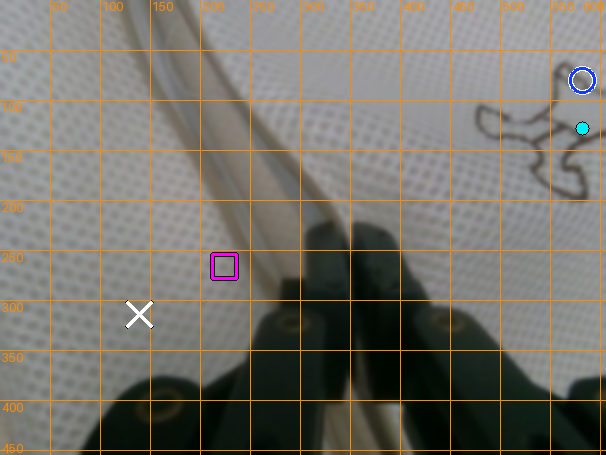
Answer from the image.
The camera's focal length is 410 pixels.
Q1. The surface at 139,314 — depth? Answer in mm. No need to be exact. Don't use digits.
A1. One hundred two millimetres.

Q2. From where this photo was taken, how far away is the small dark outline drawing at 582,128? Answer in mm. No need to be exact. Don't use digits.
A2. One hundred sixty-five millimetres.

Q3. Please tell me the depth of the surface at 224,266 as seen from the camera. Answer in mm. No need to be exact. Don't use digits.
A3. One hundred thirteen millimetres.

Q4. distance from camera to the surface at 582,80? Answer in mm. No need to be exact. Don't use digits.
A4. One hundred eighty millimetres.

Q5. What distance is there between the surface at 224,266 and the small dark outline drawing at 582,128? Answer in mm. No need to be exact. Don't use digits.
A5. One hundred fifty-three millimetres.

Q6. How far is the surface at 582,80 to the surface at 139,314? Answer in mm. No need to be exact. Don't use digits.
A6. Two hundred one millimetres.

